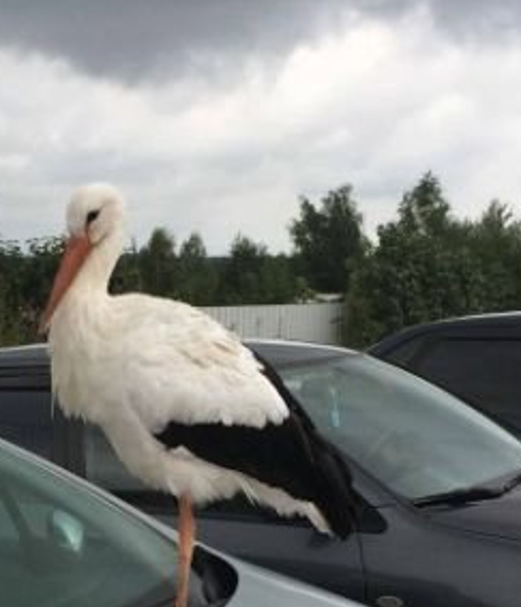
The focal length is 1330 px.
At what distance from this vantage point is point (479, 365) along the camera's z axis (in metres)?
6.88

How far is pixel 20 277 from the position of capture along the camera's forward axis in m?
17.3

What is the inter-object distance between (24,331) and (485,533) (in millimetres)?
11423

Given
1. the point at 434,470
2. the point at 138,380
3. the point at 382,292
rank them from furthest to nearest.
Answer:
the point at 382,292
the point at 434,470
the point at 138,380

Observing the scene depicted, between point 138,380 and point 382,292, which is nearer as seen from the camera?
point 138,380

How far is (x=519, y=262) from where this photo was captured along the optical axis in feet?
78.5

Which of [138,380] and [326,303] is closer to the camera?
[138,380]

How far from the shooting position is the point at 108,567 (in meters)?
2.92

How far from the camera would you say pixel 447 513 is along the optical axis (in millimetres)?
4119

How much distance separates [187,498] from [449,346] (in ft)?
13.7

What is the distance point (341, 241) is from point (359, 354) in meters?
32.5

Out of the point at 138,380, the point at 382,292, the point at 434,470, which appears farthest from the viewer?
the point at 382,292

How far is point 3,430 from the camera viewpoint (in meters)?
4.67

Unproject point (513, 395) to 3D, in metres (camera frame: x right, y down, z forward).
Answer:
(1.25, 0.47, 6.76)

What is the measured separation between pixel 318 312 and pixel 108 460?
17.8 m

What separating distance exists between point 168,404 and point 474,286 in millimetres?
18962

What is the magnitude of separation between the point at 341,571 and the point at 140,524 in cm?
103

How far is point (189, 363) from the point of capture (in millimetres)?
3032

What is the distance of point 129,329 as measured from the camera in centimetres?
311

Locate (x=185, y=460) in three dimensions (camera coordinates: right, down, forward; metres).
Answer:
(-0.17, 0.36, 3.03)

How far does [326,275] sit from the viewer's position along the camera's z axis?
3719 centimetres

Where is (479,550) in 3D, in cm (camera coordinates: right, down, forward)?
(64, 73, 396)
